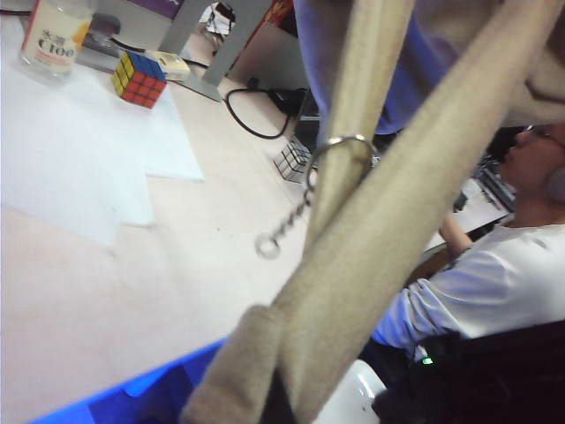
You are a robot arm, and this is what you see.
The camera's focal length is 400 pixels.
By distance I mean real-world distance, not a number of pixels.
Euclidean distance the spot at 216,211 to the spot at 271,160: 203 mm.
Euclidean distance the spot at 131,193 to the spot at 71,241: 96 mm.
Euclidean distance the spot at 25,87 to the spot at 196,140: 216 mm.
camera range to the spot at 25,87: 450 mm.
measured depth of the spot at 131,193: 454 mm.
